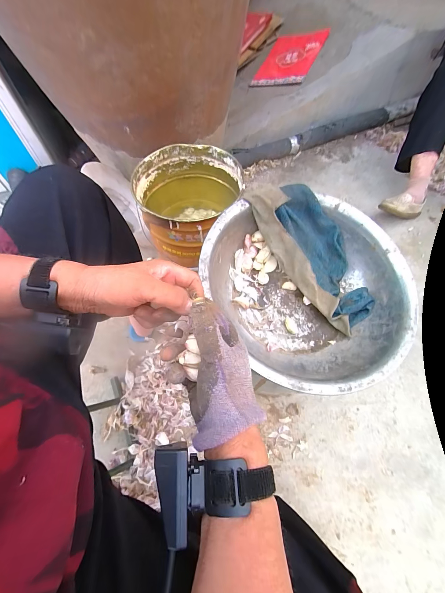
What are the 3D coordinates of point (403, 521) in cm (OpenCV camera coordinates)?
(44.9, 55.9, 62.0)

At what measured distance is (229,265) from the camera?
0.480 metres

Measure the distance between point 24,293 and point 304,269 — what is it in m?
0.405

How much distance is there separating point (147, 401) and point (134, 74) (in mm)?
859

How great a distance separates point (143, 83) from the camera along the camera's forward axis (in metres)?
0.640

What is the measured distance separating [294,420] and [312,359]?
0.371 m

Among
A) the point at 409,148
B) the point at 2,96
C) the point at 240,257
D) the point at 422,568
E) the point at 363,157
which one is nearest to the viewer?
the point at 240,257

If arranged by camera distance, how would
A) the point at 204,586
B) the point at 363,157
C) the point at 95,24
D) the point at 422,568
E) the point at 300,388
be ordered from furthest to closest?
the point at 363,157
the point at 422,568
the point at 95,24
the point at 300,388
the point at 204,586

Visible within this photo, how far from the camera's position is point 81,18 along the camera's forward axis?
51.9cm

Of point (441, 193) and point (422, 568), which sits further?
point (441, 193)

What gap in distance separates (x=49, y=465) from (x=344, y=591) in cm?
28.1

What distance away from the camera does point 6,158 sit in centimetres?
99.9

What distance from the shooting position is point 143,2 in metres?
0.512

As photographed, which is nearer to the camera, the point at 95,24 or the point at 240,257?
the point at 240,257

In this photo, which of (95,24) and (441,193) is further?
(441,193)

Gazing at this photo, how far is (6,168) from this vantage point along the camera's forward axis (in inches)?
40.17

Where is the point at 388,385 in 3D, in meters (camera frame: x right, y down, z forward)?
(0.497, 0.267, 0.746)

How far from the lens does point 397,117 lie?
1.384m

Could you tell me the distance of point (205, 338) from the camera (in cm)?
23.8

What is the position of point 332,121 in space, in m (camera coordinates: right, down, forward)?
(0.563, -0.893, 1.277)

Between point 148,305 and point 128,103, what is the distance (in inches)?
26.98

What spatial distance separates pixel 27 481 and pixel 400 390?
0.895m

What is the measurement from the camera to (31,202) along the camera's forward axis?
0.370m
